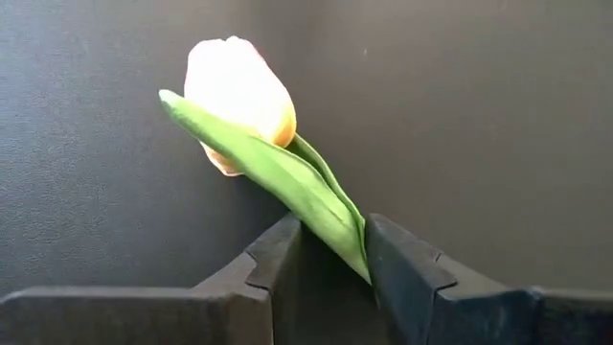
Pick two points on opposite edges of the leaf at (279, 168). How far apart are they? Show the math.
Actual span ≈ 1.4 cm
Opposite edges: (264, 187), (292, 153)
Span in the image = √((292 − 264)² + (187 − 153)²) = 44 px
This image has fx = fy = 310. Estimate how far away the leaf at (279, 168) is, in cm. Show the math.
Depth = focal length × actual span / span in the image = 310 × 1.4 / 44 = 9.9 cm
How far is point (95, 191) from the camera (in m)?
0.129
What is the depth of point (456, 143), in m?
0.139
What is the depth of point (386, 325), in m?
0.087
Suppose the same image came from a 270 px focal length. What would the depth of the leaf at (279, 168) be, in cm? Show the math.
Depth = focal length × actual span / span in the image = 270 × 1.4 / 44 = 8.6 cm
